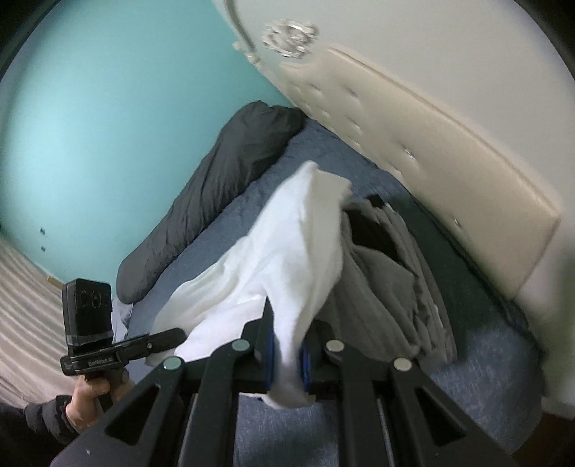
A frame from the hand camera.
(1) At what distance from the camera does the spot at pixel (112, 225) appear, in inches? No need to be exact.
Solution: Depth: 51 in.
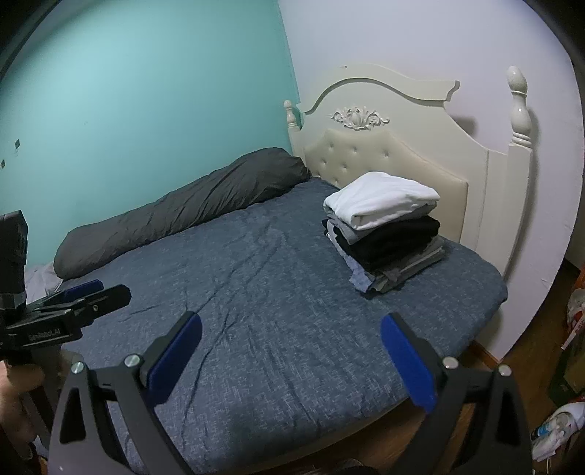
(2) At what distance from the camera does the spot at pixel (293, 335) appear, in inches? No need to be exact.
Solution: Depth: 20 in.
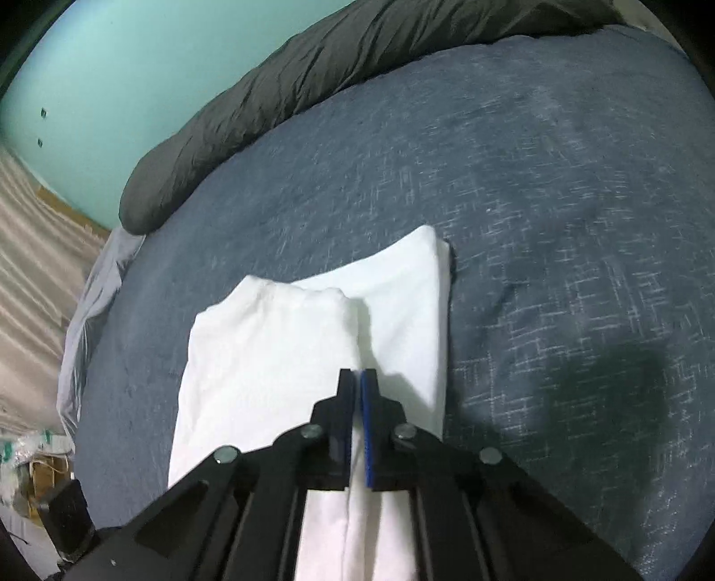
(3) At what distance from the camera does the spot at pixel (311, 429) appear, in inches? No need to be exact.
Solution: Depth: 3 in.
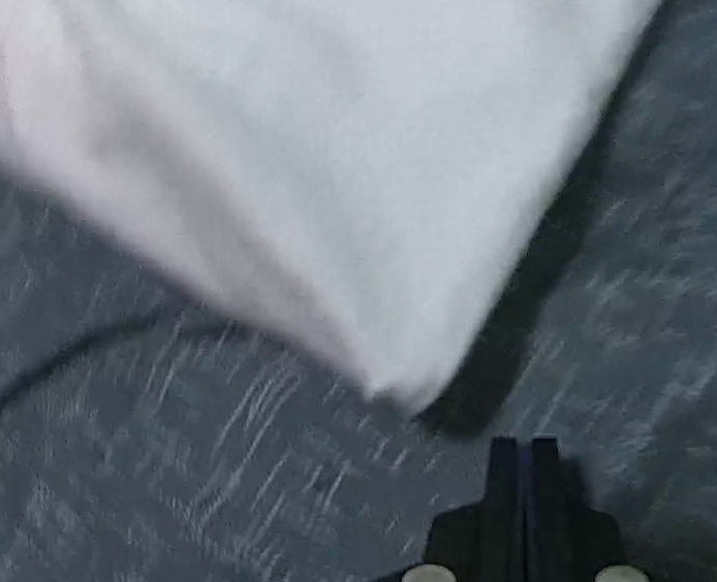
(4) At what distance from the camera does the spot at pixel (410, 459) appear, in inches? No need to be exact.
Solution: Depth: 6 in.
